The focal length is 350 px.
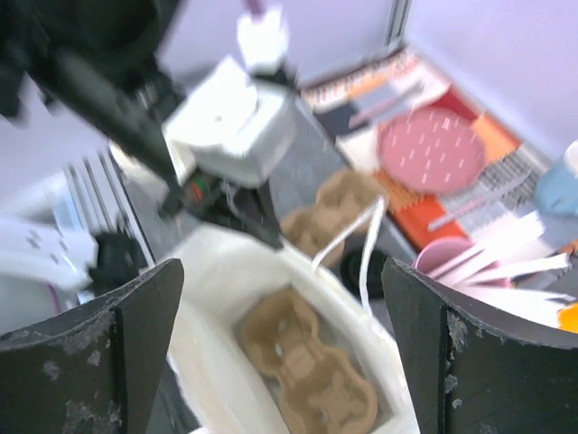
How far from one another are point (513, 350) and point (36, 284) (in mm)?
714

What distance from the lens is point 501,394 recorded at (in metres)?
0.069

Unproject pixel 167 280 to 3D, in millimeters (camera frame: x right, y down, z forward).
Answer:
(-44, 23, 130)

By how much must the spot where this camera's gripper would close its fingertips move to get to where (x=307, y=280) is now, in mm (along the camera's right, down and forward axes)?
(20, 36, 170)

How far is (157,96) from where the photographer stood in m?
0.220

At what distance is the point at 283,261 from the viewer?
33.0cm

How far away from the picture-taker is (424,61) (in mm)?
795

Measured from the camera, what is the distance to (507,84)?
2.246 feet

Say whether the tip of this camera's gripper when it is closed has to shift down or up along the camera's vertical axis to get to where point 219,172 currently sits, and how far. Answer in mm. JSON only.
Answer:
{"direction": "up", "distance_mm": 44}

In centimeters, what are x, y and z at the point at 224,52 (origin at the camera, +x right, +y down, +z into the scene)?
(-12.3, -32.2, 68.8)

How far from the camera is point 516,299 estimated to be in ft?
1.155

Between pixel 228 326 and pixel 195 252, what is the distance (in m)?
0.165

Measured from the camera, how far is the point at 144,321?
0.108 m

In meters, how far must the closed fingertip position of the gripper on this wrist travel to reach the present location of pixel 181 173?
0.082

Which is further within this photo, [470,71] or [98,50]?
[470,71]

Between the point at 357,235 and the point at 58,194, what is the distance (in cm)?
56.7

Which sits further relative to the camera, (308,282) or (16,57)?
(308,282)

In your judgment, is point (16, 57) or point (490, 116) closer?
point (16, 57)

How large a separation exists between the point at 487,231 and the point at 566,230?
12.6 cm

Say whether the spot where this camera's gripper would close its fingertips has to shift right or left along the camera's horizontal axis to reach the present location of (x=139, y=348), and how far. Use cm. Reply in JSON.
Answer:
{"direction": "left", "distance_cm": 4.2}

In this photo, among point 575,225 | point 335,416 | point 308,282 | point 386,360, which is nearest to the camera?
point 386,360

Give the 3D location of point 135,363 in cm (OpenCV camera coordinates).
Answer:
(-4.4, 4.2, 10.1)

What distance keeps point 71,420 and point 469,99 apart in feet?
2.728

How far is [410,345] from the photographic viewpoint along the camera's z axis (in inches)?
4.63

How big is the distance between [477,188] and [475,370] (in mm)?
627

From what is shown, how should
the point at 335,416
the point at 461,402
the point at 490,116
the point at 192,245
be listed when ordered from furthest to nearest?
the point at 490,116
the point at 335,416
the point at 192,245
the point at 461,402

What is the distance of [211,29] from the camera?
0.639 meters
